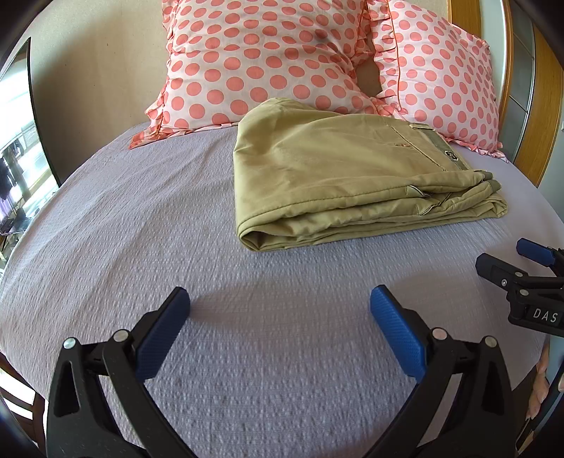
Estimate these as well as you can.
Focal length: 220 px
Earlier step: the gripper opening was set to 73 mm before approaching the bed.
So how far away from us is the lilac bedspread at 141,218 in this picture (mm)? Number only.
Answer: 154
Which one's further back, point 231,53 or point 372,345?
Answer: point 231,53
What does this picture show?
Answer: A folded khaki garment lies on a greyish-lilac covered bed in front of two spotted pillows, with black and blue robot grippers reaching in from the edges.
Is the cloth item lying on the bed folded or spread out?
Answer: It is folded into a rough bundle.
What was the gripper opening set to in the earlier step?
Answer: 73 mm
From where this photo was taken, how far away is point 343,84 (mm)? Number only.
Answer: 320
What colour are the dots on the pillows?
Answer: Coral or salmon pink
